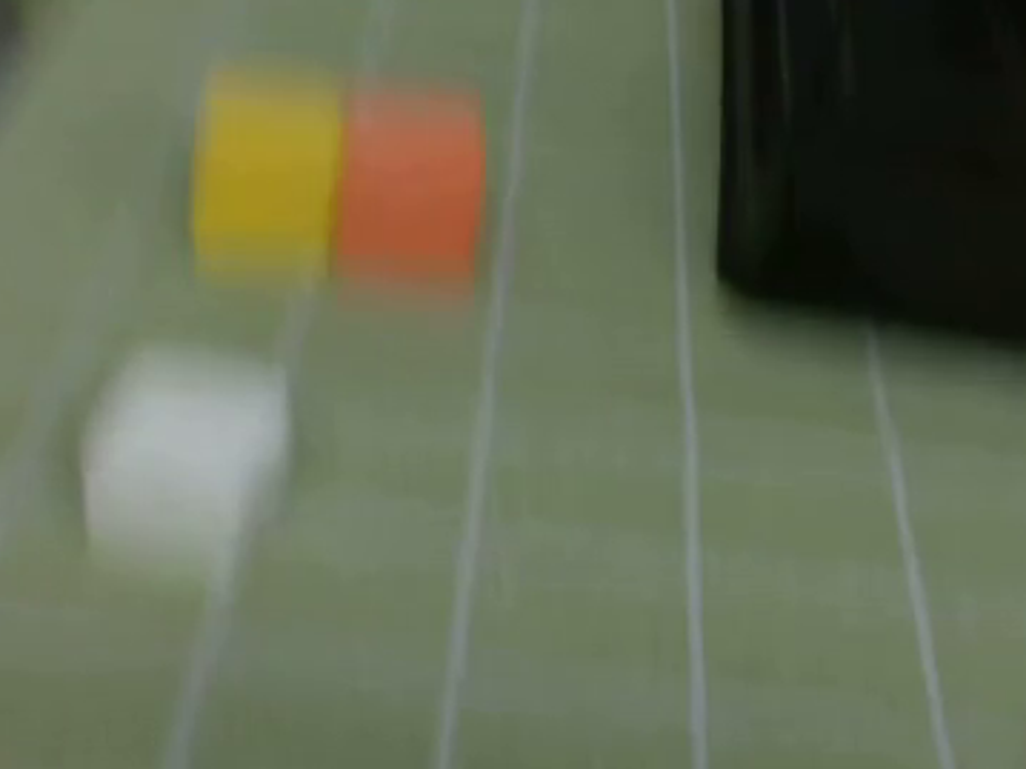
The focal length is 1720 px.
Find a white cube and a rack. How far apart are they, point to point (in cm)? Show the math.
White cube: at (184, 450), depth: about 35.1 cm
Rack: at (950, 215), depth: about 44.1 cm
Gap across the image: about 18.6 cm
Depth gap = 44.1 - 35.1 = 9.0 cm
Total distance = sqrt(gap across the image^2 + depth gap^2) = sqrt(18.6^2 + 9.0^2) = 20.7 cm
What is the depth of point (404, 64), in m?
0.547
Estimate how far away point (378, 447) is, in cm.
39.5
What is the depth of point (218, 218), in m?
0.446
